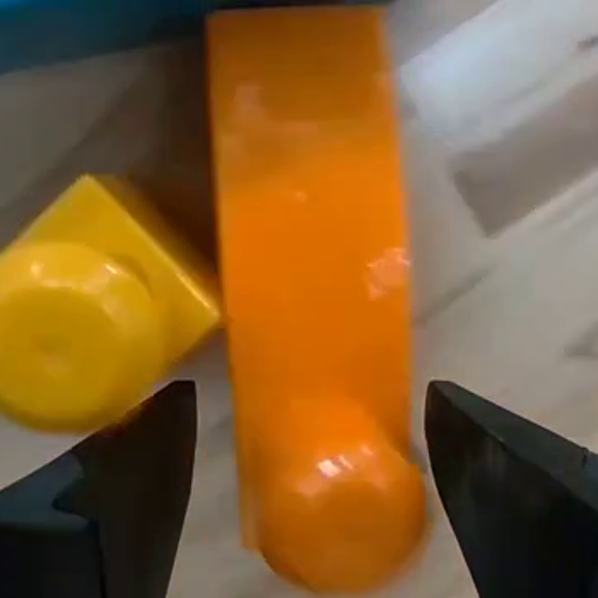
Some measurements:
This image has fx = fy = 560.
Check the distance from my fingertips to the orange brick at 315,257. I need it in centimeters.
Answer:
3.5
